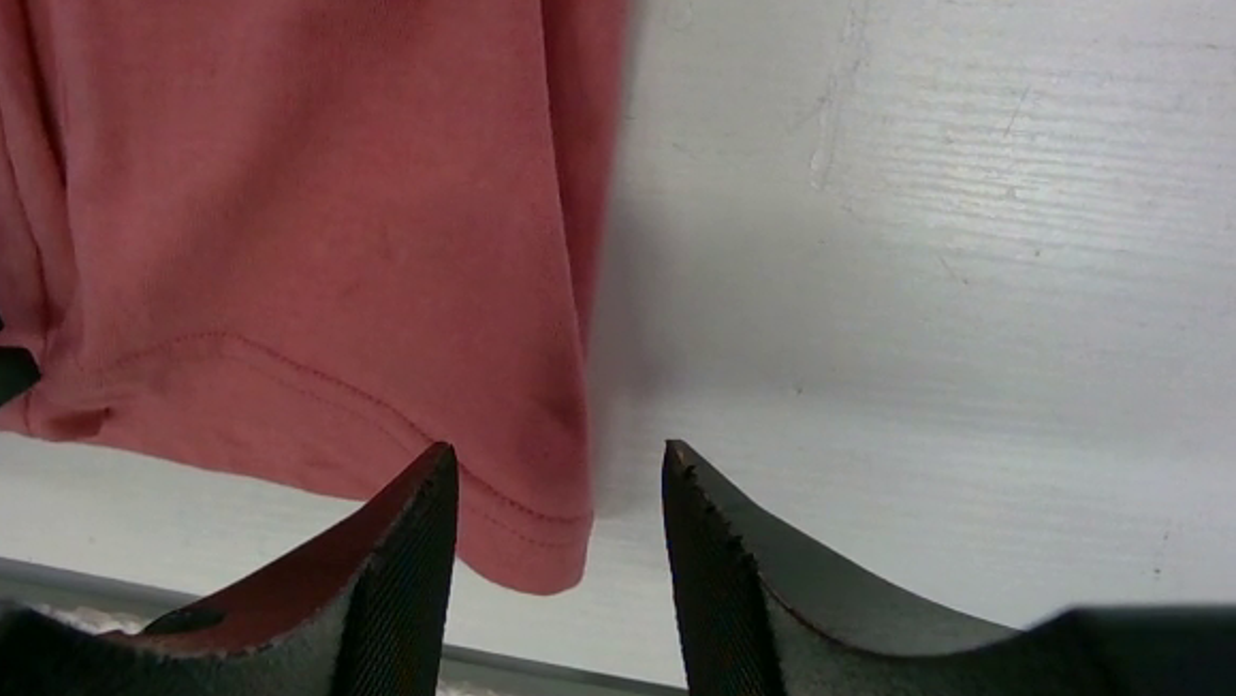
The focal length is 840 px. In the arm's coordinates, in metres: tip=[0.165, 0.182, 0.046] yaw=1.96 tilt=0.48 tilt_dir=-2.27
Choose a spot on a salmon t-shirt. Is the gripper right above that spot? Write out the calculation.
Salmon t-shirt: at (246, 97)
Going straight down, the gripper lands at: (595, 372)
Offset right in the image: about -0.070 m
Offset up in the image: about 0.054 m
Image right, in the arm's axes = (cos(yaw), sin(yaw)) = (cos(1.96), sin(1.96)) = (-0.379, 0.925)
Image up, in the arm's axes = (-sin(yaw), cos(yaw)) = (-0.925, -0.379)
Move = offset right * image right + offset up * image up = -0.070 * (-0.379, 0.925) + 0.054 * (-0.925, -0.379) = (-0.023, -0.085) m
New position = tip + move = (0.165, 0.182) + (-0.023, -0.085) = (0.142, 0.097) m
Length of the move = sqrt((-0.023)^2 + (-0.085)^2) = 0.088 m
Lined up (within 0.02 m)? 0.088 >= 0.02, so no
